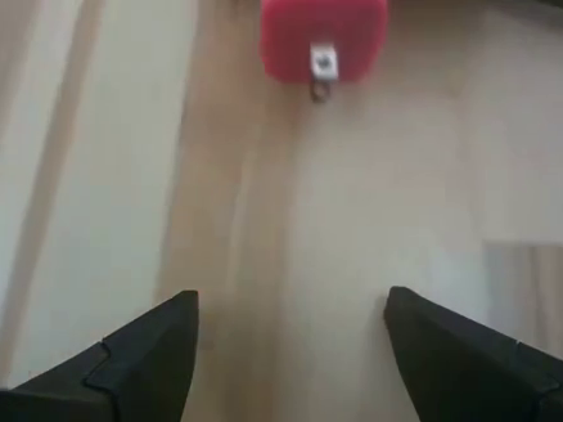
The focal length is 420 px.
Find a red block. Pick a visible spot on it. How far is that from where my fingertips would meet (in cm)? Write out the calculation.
Where the fingertips would meet: pixel (296, 305), depth ≈ 10.9 cm
Red block: pixel (301, 23), depth ≈ 9.8 cm
Ahead = object depth - fingertip depth = 9.8 - 10.9 = -1.1 cm
Right of the fingertips ≈ 0.0 cm
Down from the fingertips ≈ -6.8 cm
Distance = sqrt(ahead^2 + right^2 + down^2) = sqrt((-1.1)^2 + 0.0^2 + (-6.8)^2) = 6.9 cm
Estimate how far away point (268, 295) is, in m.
0.105
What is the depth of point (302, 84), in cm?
11.9
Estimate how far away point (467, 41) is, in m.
0.123
